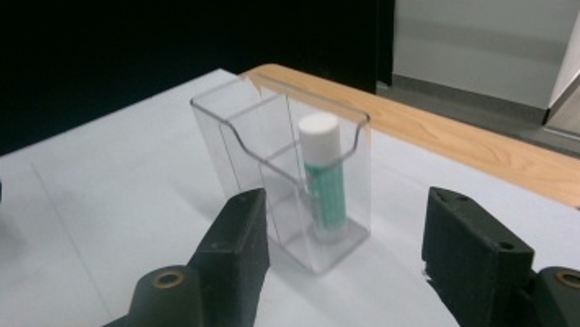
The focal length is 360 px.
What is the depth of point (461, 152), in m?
0.374
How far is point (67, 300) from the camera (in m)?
0.259
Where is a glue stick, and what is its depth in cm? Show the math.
Pixel: (319, 126)
Opposite edges: (317, 113), (328, 238)
Size in pixels = sqrt((328 - 317)**2 + (238 - 113)**2) = 125 px
Real size ~ 8.3 cm
Depth = focal length * real size / size in pixels = 360 * 8.3 / 125 = 23.9 cm
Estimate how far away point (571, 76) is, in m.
1.569
